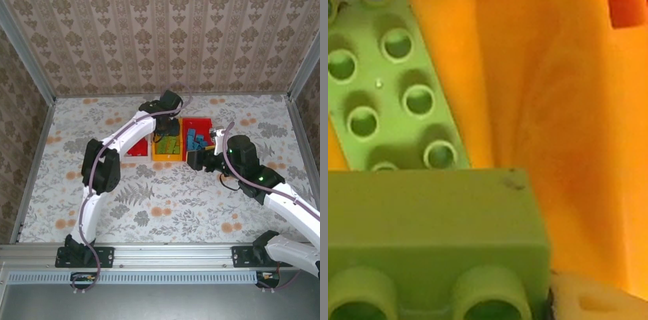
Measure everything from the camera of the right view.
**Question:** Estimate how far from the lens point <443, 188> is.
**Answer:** ~9.0 cm

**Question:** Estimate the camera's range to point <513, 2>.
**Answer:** ~14.4 cm

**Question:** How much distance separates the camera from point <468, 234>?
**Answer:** ~8.0 cm

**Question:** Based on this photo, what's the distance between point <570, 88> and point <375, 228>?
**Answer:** ~5.7 cm

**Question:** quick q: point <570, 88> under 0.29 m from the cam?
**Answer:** yep

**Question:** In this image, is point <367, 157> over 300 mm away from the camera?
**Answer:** nope

